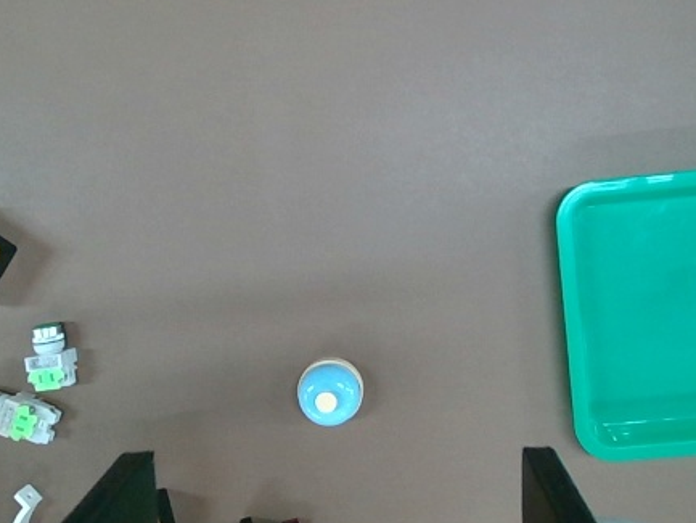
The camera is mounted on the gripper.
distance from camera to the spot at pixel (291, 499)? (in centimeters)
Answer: 64.3 centimeters
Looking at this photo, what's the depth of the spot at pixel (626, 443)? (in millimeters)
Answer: 583 millimeters
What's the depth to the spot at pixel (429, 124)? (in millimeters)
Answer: 592 millimeters
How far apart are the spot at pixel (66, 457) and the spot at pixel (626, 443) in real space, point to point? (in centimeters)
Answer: 56.0 centimeters
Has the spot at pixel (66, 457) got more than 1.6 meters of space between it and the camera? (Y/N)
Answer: N
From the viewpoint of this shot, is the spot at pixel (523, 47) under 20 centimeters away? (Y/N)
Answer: N
